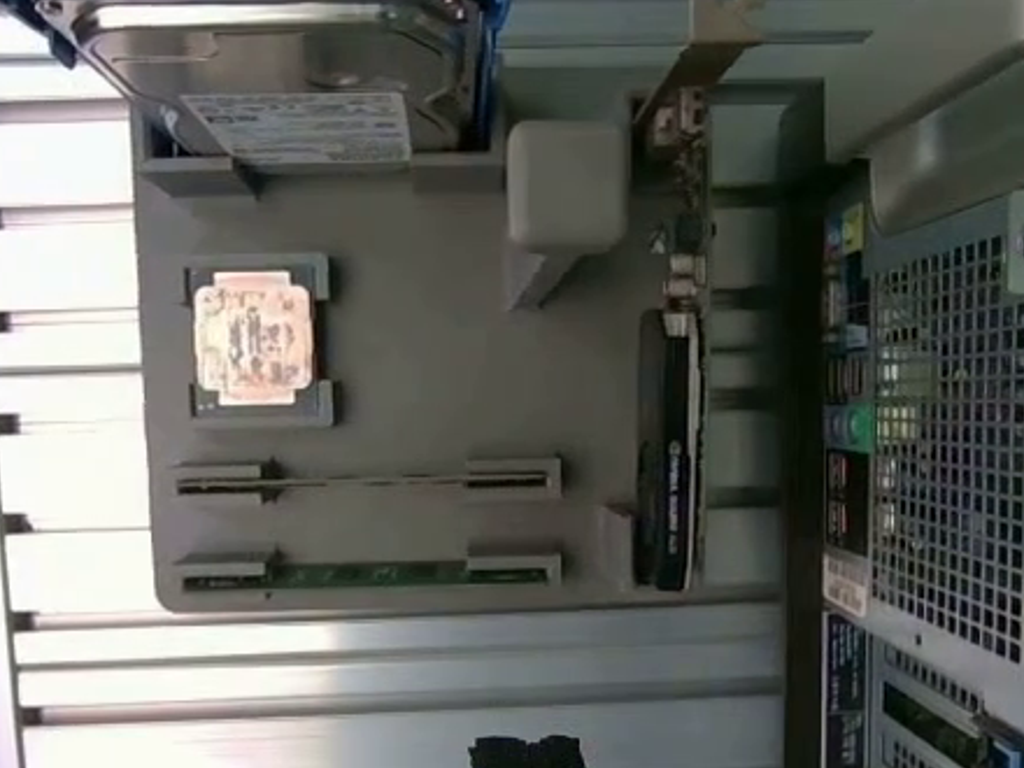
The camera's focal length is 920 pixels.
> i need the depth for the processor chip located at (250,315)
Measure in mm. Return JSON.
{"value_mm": 338}
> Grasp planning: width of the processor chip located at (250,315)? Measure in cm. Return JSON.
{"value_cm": 4.4}
